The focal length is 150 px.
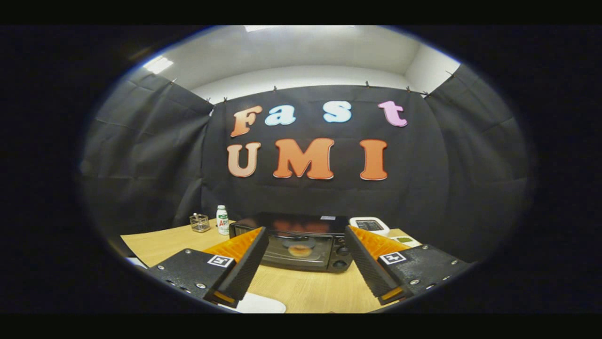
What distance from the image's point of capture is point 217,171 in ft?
3.428

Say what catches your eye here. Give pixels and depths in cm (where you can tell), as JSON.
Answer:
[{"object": "small white bottle", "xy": [222, 219], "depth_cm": 64.0}, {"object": "little wire basket", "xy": [200, 222]}, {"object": "black toaster oven", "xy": [293, 245], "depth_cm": 36.9}, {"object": "wooden table", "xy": [306, 290]}]

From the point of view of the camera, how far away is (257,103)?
3.323 feet

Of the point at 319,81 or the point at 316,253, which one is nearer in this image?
the point at 316,253

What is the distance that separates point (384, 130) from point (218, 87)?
1.931 meters

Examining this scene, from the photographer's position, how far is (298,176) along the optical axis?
89.8cm

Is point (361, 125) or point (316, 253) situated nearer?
point (316, 253)

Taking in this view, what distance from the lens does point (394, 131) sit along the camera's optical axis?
31.28 inches

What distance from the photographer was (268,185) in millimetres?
938

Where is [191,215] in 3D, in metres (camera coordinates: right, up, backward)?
(-0.938, -0.403, -0.925)

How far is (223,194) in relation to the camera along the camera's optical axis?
1.019 meters

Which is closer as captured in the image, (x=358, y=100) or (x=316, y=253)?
(x=316, y=253)

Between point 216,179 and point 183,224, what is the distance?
0.543 meters

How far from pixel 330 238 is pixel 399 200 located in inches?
25.24

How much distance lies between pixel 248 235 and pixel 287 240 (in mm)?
287

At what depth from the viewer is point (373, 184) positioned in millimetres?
804

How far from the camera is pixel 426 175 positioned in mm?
728

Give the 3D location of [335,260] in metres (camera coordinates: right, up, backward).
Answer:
(0.084, -0.280, -0.346)
